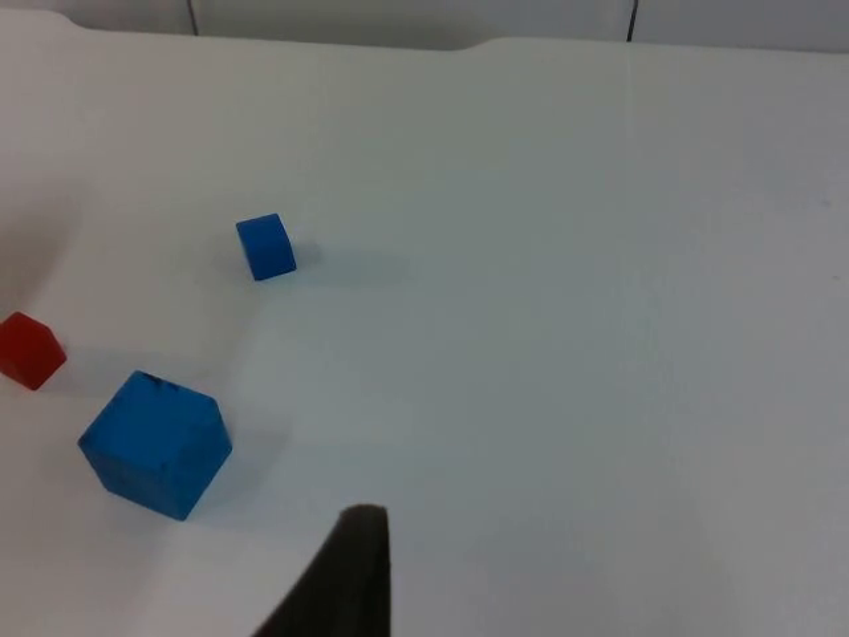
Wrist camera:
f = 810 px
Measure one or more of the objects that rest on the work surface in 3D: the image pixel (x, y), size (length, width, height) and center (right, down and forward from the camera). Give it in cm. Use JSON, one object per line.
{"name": "small blue cube", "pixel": [157, 445], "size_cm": [5.1, 5.1, 4.9], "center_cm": [-13.6, 6.9, 42.0]}
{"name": "small blue cube", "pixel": [265, 242], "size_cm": [3.0, 2.4, 3.0], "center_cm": [-10.4, -4.5, 53.3]}

